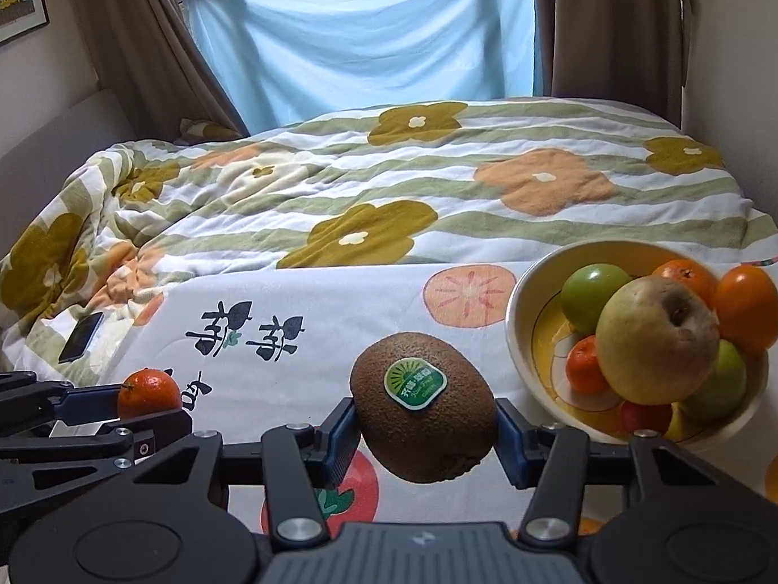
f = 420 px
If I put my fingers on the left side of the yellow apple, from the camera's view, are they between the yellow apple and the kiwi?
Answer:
yes
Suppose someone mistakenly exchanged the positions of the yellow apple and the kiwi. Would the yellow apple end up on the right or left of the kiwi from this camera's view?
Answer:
left
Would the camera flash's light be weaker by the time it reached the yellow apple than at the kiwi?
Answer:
yes
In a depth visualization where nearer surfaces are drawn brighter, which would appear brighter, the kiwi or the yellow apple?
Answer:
the kiwi
